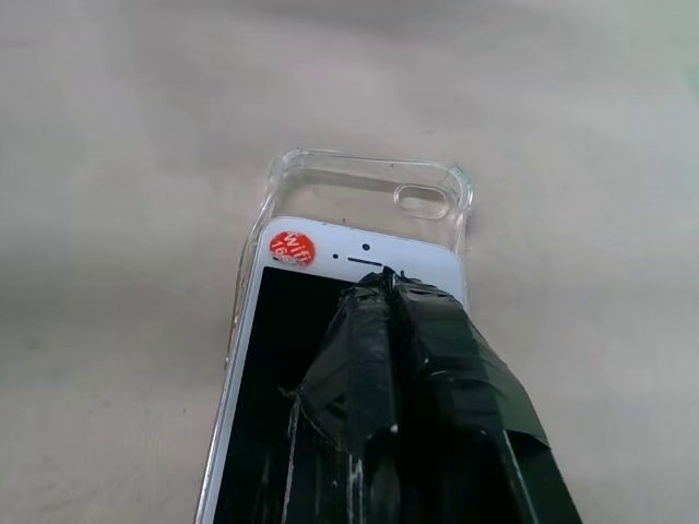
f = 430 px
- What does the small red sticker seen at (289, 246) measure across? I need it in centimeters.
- 1.1 cm
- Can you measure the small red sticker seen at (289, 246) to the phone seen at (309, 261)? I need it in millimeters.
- 6 mm
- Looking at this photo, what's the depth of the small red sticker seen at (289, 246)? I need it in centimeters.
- 10.3 cm
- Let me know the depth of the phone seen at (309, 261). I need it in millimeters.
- 103 mm
